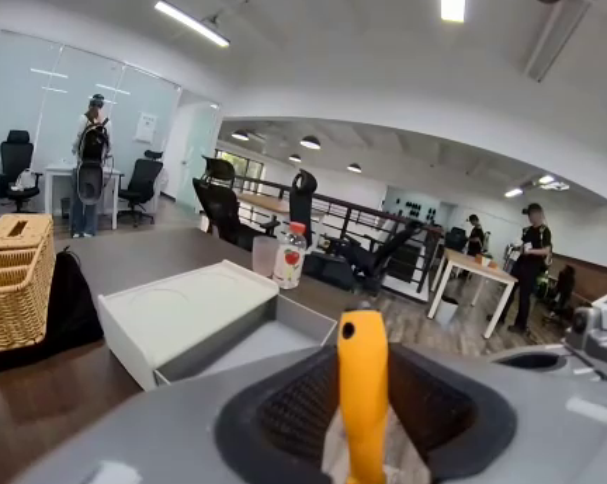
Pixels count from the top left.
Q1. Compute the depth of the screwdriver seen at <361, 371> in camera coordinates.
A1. 0.10 metres

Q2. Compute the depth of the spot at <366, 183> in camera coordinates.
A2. 4.37 metres

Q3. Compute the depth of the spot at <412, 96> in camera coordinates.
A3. 2.14 metres

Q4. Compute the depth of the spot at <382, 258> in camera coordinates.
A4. 2.14 metres

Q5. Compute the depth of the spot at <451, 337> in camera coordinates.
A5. 1.63 metres

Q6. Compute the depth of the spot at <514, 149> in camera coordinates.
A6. 1.55 metres

